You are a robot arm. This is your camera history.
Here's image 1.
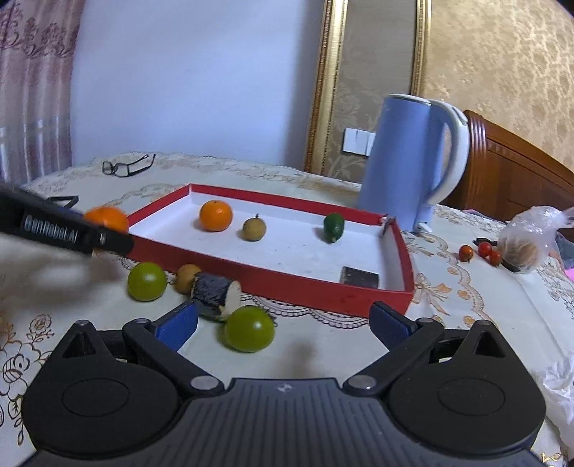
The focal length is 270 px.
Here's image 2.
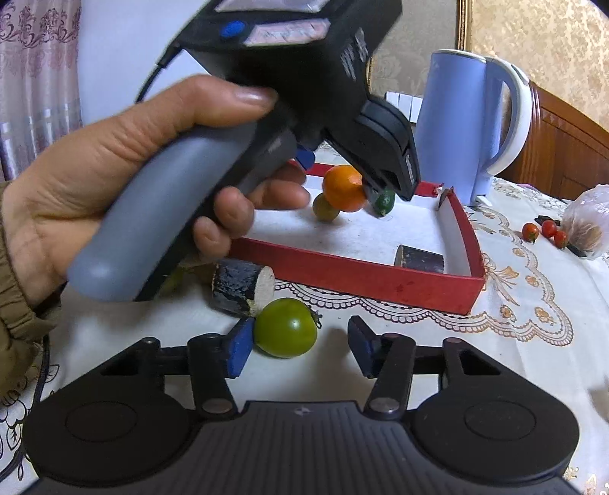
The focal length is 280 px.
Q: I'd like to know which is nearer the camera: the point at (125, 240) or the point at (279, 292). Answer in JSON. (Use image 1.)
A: {"estimate": "point at (125, 240)"}
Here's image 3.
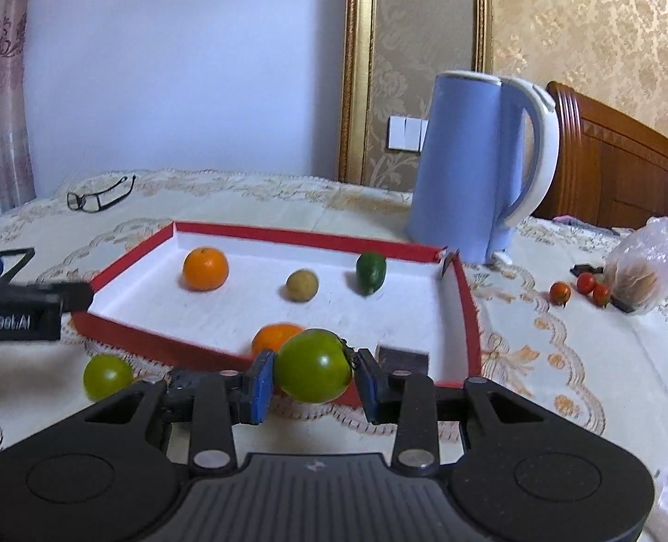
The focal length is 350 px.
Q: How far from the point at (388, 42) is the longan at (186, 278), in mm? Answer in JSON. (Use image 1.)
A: {"estimate_mm": 1051}
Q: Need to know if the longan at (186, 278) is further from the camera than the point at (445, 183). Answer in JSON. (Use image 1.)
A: {"estimate": false}
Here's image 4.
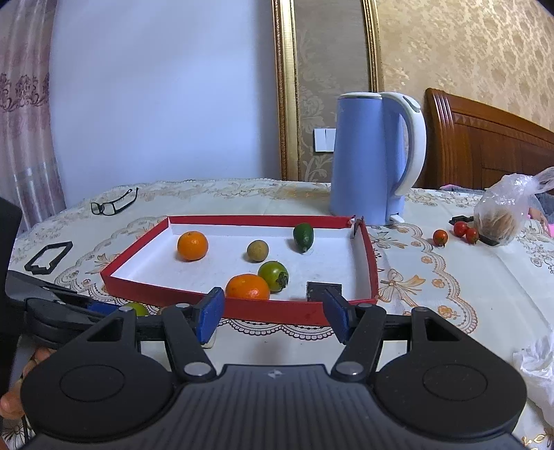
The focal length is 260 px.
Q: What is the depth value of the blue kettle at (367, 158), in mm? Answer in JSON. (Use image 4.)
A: {"estimate_mm": 403}
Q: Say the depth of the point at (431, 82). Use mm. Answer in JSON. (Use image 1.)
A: {"estimate_mm": 832}
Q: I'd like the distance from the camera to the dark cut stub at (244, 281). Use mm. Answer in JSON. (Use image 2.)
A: {"estimate_mm": 167}
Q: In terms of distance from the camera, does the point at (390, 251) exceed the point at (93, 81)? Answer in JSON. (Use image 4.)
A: {"estimate": false}
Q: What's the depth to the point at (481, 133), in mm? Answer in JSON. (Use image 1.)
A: {"estimate_mm": 830}
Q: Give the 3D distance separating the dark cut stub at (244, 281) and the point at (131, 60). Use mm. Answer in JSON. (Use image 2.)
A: {"estimate_mm": 1294}
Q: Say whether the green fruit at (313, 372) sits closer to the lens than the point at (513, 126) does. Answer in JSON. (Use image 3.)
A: {"estimate": true}
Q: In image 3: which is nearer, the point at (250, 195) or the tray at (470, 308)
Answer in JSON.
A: {"estimate": "tray at (470, 308)"}
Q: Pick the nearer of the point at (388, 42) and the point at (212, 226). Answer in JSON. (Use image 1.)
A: {"estimate": "point at (212, 226)"}
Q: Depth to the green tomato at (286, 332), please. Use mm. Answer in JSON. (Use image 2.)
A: {"estimate_mm": 146}
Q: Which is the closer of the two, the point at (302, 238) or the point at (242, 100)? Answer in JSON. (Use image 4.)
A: {"estimate": "point at (302, 238)"}
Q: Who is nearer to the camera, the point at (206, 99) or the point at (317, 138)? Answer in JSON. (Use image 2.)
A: {"estimate": "point at (206, 99)"}
